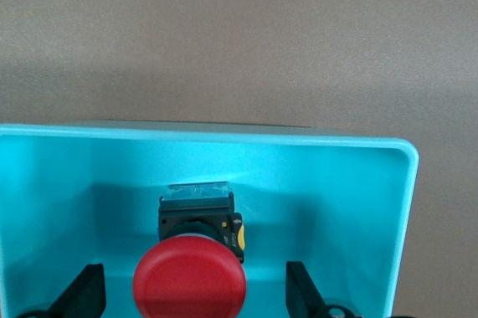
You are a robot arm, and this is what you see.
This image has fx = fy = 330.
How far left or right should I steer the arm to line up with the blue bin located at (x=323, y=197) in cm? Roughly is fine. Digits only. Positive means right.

7

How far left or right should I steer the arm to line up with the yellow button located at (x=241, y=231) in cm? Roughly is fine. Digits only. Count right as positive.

2

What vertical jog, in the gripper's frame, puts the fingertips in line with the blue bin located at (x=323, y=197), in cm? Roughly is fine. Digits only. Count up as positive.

4

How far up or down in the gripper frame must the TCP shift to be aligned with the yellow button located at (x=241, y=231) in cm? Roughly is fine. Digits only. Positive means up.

3

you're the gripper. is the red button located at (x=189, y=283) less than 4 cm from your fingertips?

No.

